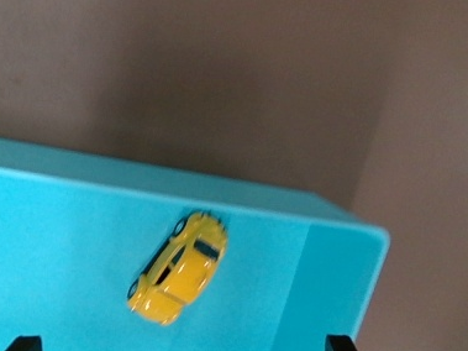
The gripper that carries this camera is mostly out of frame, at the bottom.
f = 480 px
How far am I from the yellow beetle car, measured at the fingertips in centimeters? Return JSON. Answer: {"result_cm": 23.1}
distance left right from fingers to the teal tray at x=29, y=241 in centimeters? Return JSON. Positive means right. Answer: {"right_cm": -14.3}
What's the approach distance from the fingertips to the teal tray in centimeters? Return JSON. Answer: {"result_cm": 22.6}
